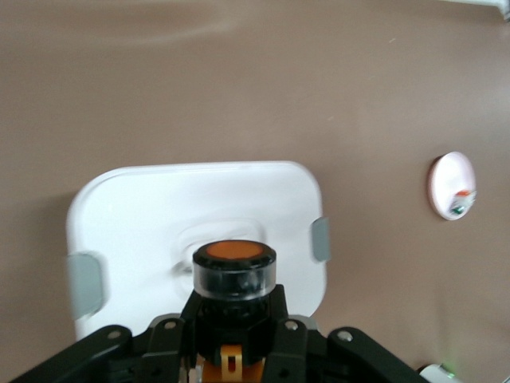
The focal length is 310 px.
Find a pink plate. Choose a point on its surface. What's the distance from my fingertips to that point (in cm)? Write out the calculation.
Where the fingertips would meet: at (238, 311), depth ≈ 16.4 cm
Pink plate: at (451, 184), depth ≈ 84.4 cm
Forward = object depth - fingertip depth = 84.4 - 16.4 = 68.0 cm
Right of the fingertips ≈ 54.4 cm
Down from the fingertips ≈ -9.0 cm
Total distance = √(forward² + right² + down²) = √(68.0² + 54.4² + (-9.0)²) = 87.5 cm
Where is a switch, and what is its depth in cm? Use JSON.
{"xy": [233, 268], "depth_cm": 11.7}
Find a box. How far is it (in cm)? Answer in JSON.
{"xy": [151, 207], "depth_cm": 34.7}
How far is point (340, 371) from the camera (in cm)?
10.4
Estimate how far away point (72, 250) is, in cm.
31.7
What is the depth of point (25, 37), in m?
0.42
